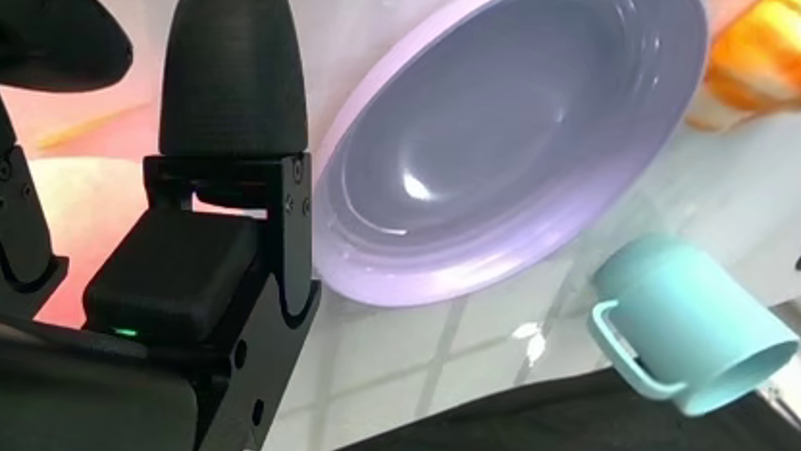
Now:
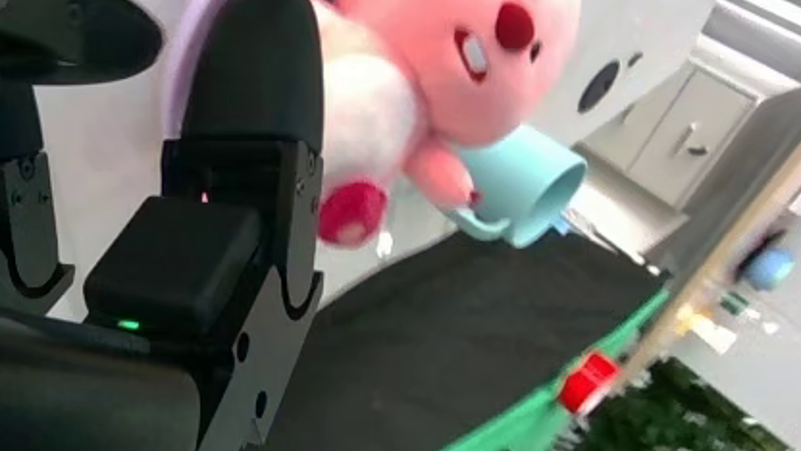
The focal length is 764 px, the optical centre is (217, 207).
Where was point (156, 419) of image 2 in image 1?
on the gripper
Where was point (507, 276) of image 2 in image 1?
[658, 420]
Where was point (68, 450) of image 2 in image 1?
on the gripper
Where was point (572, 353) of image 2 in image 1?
out of view
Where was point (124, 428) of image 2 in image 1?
on the gripper
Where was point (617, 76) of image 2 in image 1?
out of view
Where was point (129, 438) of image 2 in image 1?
on the gripper
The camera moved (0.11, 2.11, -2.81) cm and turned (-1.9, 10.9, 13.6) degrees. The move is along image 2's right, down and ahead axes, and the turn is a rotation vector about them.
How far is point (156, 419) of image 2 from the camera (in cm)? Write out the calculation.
Match in image 1: it moves with the camera, so can't triangulate
Depth by eye ~ 8.2 cm
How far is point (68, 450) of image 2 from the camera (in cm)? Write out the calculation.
Match in image 1: it moves with the camera, so can't triangulate
Depth by eye ~ 7.2 cm
